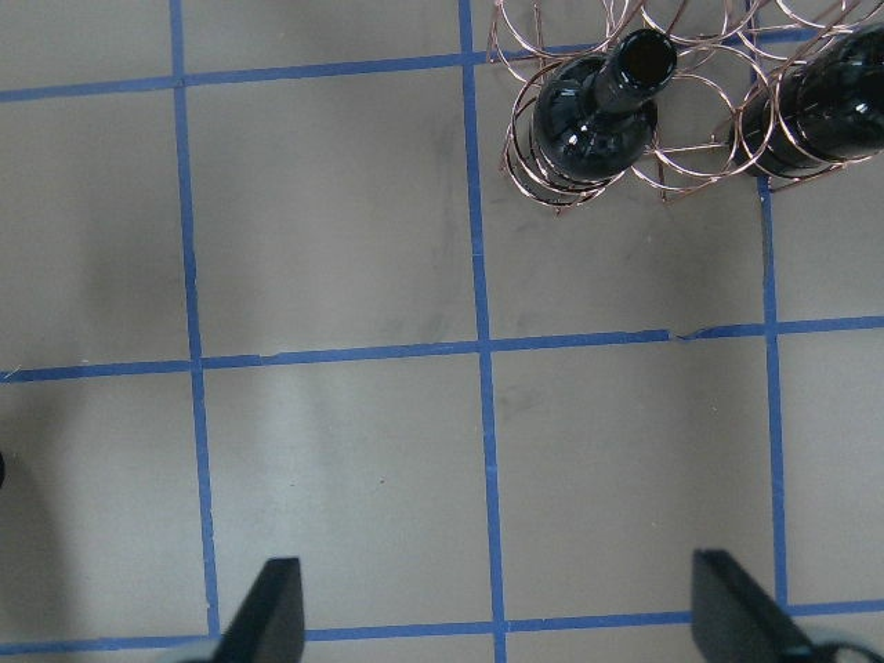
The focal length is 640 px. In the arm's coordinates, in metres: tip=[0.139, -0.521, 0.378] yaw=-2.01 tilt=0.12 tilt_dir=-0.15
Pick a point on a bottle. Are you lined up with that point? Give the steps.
Bottle: pixel (594, 123)
Going straight down, the gripper lands at: (477, 411)
Error right in the picture ~ 0.065 m
Error up in the picture ~ 0.177 m
Picture right, in the arm's axes = (cos(yaw), sin(yaw)) = (cos(-2.01), sin(-2.01)) = (-0.425, -0.905)
Picture up, in the arm's axes = (-sin(yaw), cos(yaw)) = (0.905, -0.425)
Move = error right * picture right + error up * picture up = 0.065 * (-0.425, -0.905) + 0.177 * (0.905, -0.425) = (0.133, -0.134) m
New position = tip + move = (0.139, -0.521) + (0.133, -0.134) = (0.272, -0.655) m
Distance to move = sqrt(0.133**2 + (-0.134)**2) = 0.189 m
Lined up (within 0.02 m)? 0.189 >= 0.02, so no
